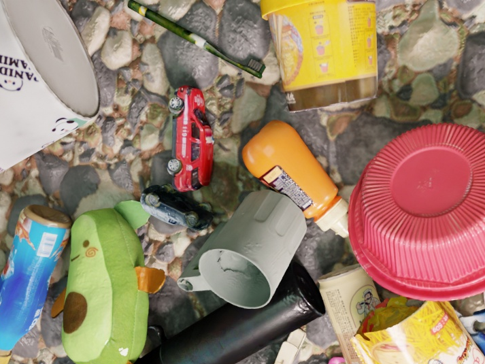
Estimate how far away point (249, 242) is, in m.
0.634
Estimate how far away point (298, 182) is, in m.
0.650
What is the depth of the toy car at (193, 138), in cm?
71.5
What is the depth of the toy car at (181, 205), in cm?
73.7
